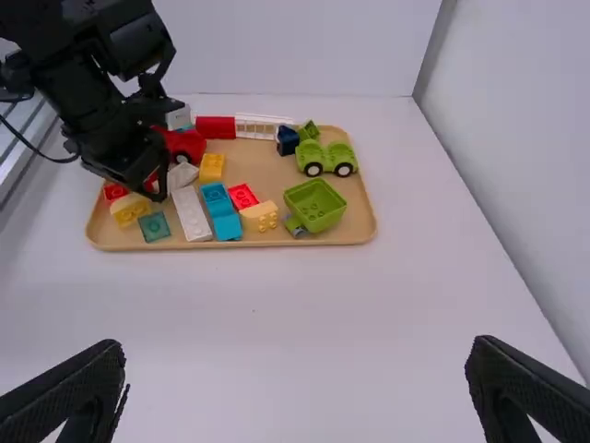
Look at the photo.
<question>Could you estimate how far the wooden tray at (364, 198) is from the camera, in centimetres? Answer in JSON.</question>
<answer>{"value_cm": 54.2}</answer>
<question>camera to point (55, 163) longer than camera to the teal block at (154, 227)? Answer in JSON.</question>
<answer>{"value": true}</answer>
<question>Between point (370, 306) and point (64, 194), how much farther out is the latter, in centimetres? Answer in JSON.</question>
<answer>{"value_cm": 8.1}</answer>
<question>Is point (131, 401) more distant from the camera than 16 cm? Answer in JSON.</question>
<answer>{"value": true}</answer>
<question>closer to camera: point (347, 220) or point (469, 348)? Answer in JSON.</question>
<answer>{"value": "point (469, 348)"}</answer>
